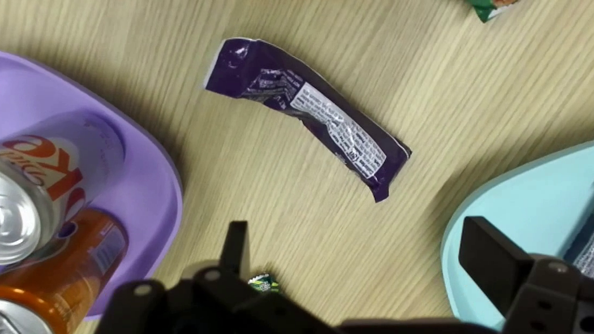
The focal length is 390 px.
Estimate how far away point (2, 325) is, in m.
0.216
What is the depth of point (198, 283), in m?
0.108
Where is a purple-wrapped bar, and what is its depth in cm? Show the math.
Pixel: (310, 108)
Edges: (218, 51), (399, 171)
Size in pixels = √((399 − 218)² + (171 − 51)²) = 217 px
True size ≈ 13.7 cm
Depth = focal length × true size ÷ size in pixels = 390 × 13.7 ÷ 217 = 24.6 cm
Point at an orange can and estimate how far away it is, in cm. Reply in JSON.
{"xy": [57, 281], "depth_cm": 23.2}
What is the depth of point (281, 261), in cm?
31.9
